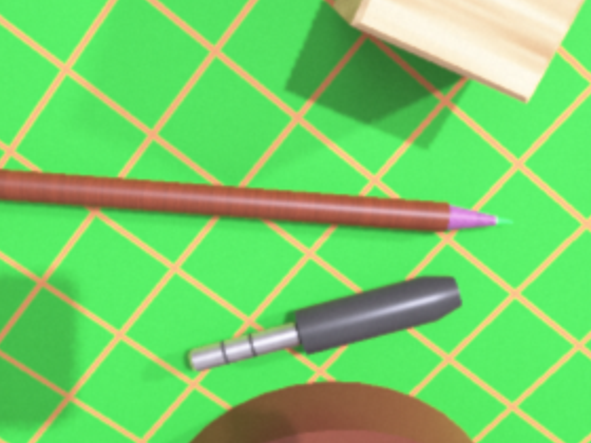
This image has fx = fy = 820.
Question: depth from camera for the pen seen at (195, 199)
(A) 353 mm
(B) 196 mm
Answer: B

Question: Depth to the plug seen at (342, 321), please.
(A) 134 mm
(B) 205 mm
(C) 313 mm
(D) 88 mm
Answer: B

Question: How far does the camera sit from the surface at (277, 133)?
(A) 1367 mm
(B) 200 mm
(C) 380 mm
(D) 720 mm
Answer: B

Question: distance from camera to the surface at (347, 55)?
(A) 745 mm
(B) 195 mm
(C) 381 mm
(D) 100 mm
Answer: B

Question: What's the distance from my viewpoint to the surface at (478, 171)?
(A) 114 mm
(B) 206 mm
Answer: B

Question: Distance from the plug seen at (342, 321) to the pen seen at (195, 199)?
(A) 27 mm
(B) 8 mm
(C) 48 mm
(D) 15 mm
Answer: C

